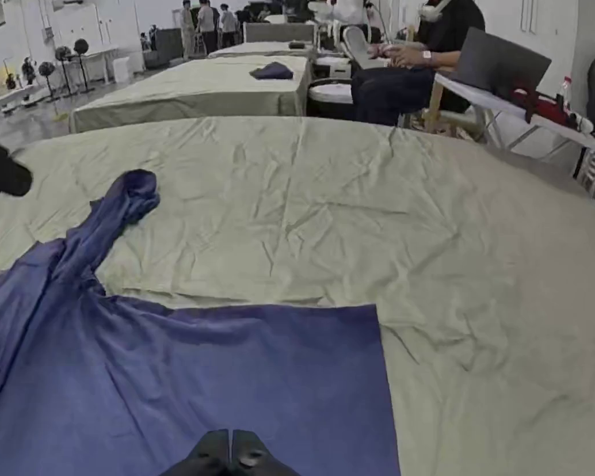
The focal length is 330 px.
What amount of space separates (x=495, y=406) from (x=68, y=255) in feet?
1.855

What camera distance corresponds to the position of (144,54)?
588.9 cm

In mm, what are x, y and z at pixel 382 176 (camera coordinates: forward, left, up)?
(635, -170, 123)

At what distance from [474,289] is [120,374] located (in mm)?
433

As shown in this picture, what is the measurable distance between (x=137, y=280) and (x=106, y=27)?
7.465 metres

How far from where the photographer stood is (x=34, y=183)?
61.7cm

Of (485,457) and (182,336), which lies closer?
(485,457)

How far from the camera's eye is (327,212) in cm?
51.6

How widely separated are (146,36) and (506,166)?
24.423 feet

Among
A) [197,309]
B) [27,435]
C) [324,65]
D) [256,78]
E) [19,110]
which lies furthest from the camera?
[19,110]

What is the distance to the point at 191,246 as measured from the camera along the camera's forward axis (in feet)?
1.414

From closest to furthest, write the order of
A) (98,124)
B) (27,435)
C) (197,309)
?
(27,435)
(197,309)
(98,124)

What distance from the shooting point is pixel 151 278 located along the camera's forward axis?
375 mm

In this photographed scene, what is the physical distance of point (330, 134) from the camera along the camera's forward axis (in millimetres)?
821

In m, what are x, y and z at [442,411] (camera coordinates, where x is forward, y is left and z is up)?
(0.262, -0.144, -0.154)

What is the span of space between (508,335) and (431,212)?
0.254 meters

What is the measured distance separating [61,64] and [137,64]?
161.3cm

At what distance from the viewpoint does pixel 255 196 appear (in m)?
0.543

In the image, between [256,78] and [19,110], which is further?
[19,110]

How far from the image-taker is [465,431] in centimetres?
24.4

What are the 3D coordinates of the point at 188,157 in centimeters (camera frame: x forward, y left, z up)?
(68.2, 23.2, 18.3)

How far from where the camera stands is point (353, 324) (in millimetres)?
332

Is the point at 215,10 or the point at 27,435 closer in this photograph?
the point at 27,435
